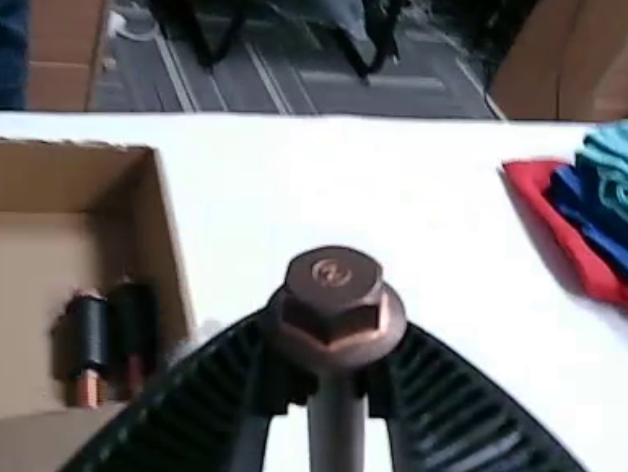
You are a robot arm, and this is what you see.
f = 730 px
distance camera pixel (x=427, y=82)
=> About 215.1 cm.
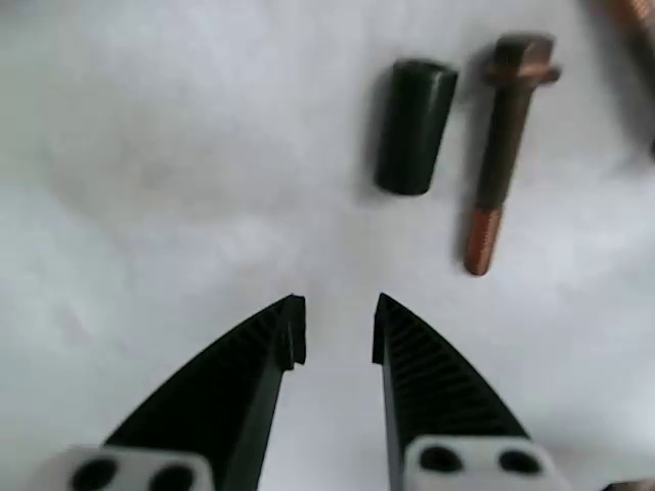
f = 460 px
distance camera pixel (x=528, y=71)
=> About 12.2 cm.
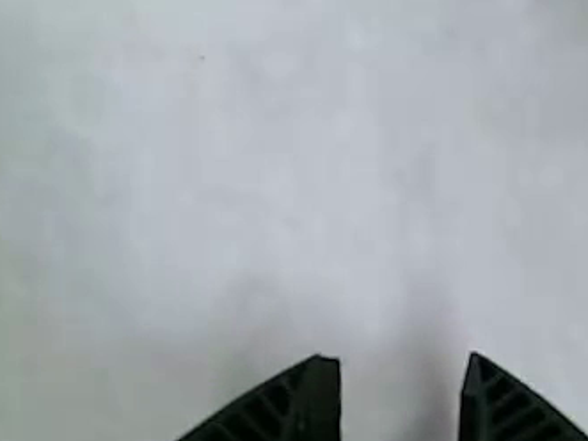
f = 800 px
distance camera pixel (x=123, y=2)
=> About 16.5 cm.
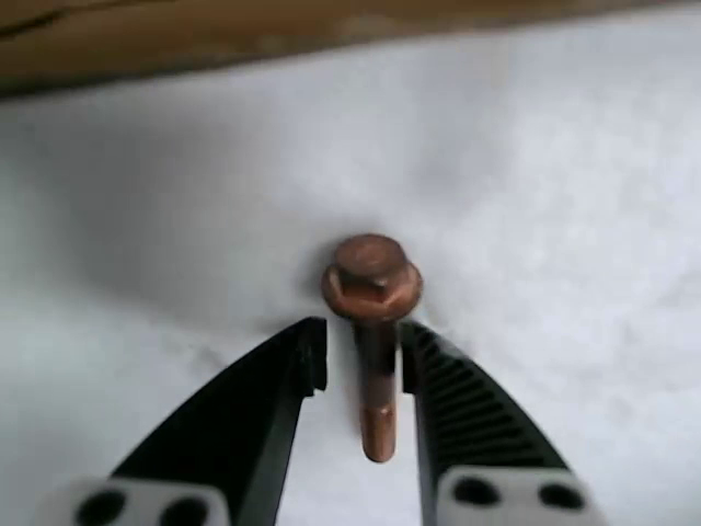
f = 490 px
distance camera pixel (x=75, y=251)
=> About 12.8 cm.
